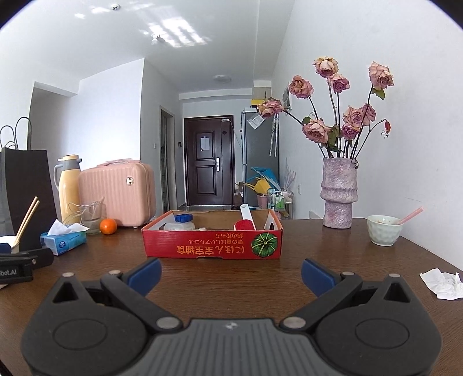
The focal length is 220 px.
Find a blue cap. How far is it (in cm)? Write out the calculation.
Location: (182, 218)
Edges: (174, 218), (192, 218)
Apparent span = 192 - 174 = 18 px
Real span ~ 5.3 cm
Depth = focal length * real span / apparent span = 220 * 5.3 / 18 = 64.8 cm
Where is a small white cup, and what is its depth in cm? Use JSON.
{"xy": [383, 230], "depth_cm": 47.5}
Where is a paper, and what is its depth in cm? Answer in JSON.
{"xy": [58, 229], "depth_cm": 46.7}
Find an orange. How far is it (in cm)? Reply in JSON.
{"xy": [108, 226], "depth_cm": 65.6}
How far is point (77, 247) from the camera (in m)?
0.539
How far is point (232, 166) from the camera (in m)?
4.978
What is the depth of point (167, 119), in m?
4.104
